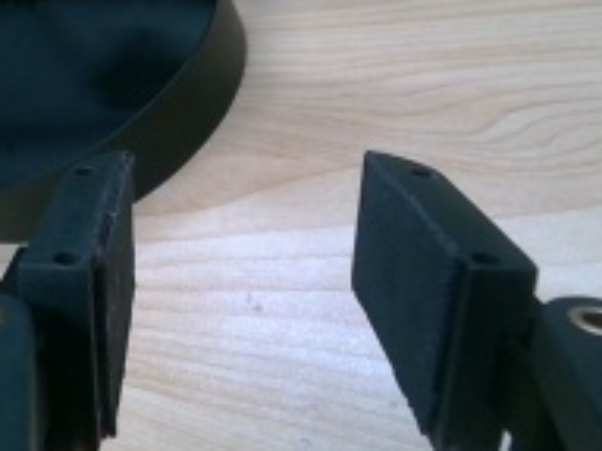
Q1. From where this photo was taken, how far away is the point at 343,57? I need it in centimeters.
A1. roughly 25 cm

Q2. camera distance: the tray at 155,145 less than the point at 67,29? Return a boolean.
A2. true

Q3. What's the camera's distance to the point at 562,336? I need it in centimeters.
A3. roughly 7 cm

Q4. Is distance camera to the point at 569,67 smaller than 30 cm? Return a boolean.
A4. true

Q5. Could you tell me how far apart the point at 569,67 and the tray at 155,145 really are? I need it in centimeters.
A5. roughly 13 cm

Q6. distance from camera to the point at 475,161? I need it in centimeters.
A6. roughly 21 cm

